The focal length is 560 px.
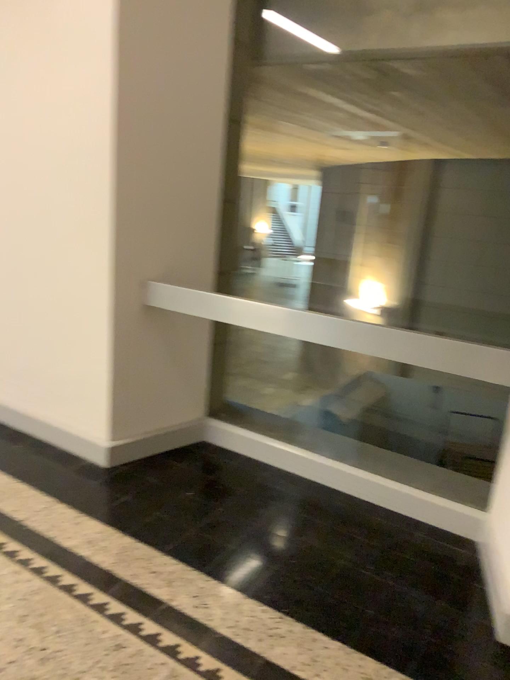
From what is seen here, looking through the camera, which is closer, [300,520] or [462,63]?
[300,520]

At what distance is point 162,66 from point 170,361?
1.44 metres

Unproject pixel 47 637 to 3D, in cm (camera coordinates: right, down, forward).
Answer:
(-67, 96, 180)

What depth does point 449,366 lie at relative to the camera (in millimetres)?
2070

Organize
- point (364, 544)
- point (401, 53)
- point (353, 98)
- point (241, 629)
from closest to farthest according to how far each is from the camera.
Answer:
point (241, 629) → point (364, 544) → point (401, 53) → point (353, 98)

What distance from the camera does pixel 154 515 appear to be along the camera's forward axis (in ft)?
8.20

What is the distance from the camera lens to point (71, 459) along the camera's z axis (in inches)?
115

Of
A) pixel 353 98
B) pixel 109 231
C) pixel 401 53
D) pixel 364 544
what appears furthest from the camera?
pixel 353 98

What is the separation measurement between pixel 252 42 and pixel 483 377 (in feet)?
7.33

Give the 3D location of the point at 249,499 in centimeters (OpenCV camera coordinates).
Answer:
(-3, 77, 269)

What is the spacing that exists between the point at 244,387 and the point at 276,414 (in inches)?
12.6

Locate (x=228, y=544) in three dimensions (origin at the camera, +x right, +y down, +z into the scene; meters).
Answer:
(-0.11, 0.85, 2.33)

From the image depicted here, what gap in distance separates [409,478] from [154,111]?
6.97ft

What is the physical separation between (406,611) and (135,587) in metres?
0.99

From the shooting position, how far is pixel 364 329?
223cm

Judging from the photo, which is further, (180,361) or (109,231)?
(180,361)

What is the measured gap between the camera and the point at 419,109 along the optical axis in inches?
163

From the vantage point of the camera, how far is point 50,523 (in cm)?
239

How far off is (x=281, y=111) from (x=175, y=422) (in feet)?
9.08

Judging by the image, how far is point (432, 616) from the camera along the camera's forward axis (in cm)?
202

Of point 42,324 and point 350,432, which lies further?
point 350,432

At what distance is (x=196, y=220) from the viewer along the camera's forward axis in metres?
2.93

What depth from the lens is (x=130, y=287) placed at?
9.09 feet
